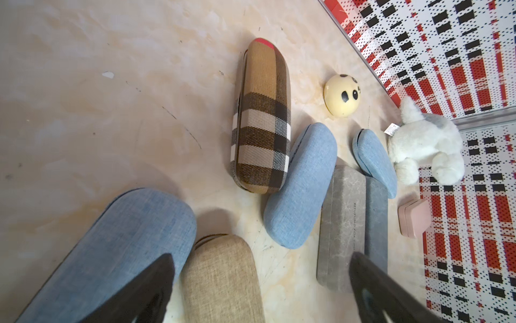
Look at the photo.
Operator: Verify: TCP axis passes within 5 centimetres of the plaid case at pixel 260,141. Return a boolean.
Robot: True
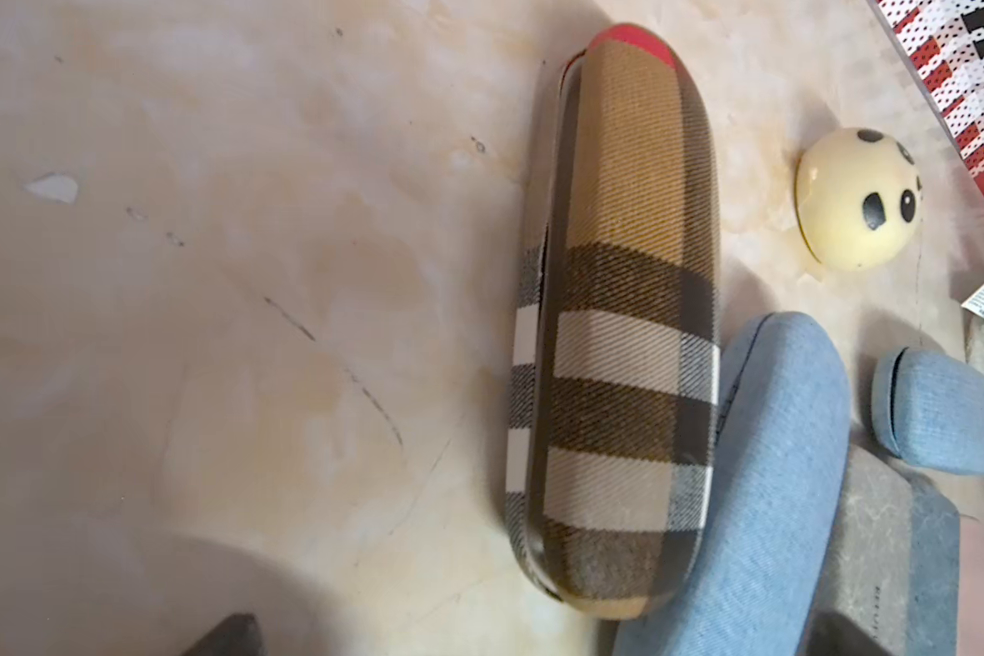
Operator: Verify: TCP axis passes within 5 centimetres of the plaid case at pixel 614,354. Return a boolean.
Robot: True
